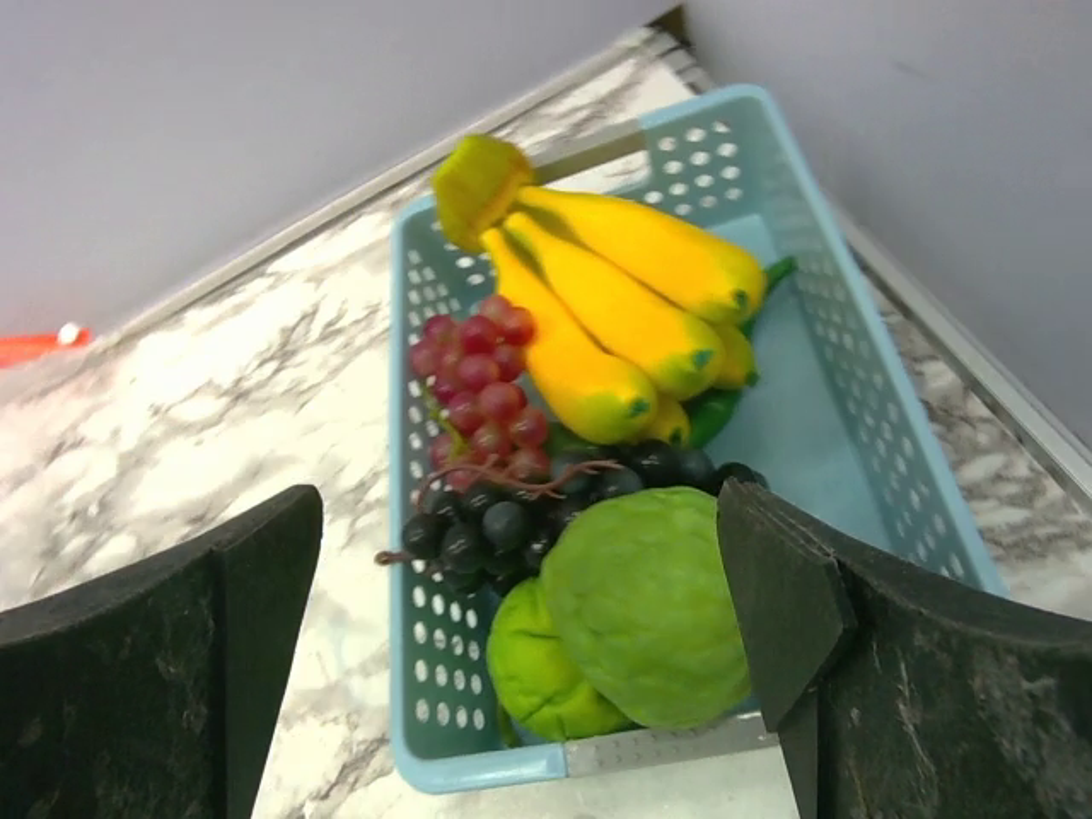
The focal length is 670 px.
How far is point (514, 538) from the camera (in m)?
0.244
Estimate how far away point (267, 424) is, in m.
0.453
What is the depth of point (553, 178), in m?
0.362
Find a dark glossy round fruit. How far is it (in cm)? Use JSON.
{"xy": [422, 533], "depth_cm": 25.4}
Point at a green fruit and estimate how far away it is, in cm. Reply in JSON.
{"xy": [635, 587], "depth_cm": 19.2}
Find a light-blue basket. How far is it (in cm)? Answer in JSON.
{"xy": [831, 425], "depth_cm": 32.3}
